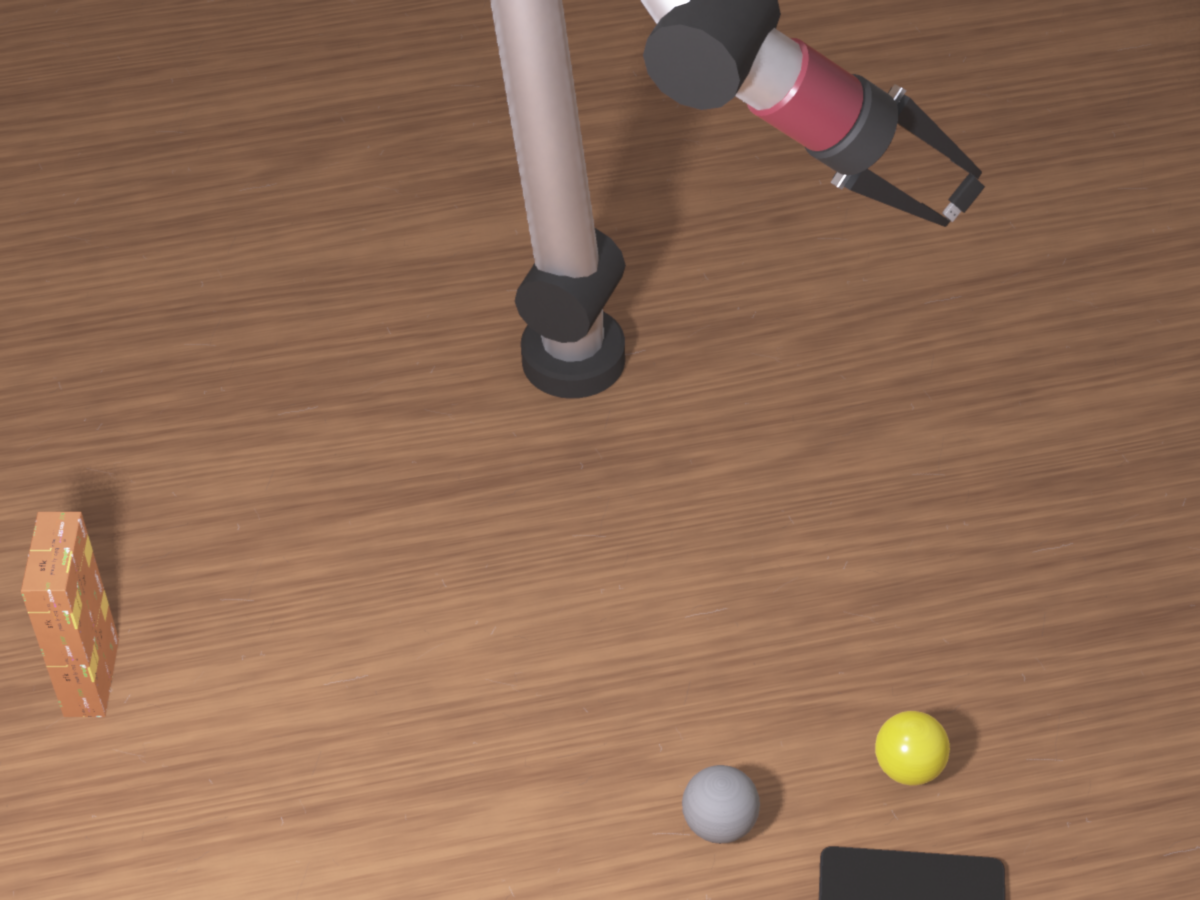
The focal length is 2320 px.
Question: What depth does the camera see the box at pixel column 70, row 613 at, in metres? Round it. Just the number.
Answer: 2.0

Question: Guess how far the USB stick at pixel column 963, row 197 is from the lens. Give it in metres. Round it. Just the number.
Answer: 2.0

Question: Find the distance between pixel column 680, row 71 and the camera. Give it in metres. Round it. Just the number.
Answer: 1.8

Question: So how far away from us is the ball at pixel column 912, row 748 in this picture, in metres? Round it. Just the number.
Answer: 2.0

Question: Less than 1.2 m from the camera: is that where pixel column 972, row 818 is?
Answer: no

Question: Camera distance of pixel column 638, row 45, in metres? Round it. Just the number.
Answer: 2.7

Question: How far into the scene is pixel column 501, row 172, counting from the camera, in metres? Round it. Just the number.
Answer: 2.6

